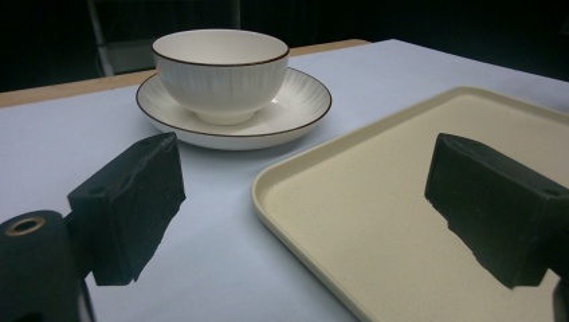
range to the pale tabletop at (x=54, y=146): 23.5 centimeters.
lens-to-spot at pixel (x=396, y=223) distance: 18.9 centimeters.
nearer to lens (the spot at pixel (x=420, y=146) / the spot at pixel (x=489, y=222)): The spot at pixel (x=489, y=222).
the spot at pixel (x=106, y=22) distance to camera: 156.2 centimeters.
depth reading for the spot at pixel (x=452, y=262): 16.7 centimeters.
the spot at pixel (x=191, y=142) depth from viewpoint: 22.1 centimeters.
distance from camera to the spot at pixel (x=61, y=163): 21.8 centimeters.
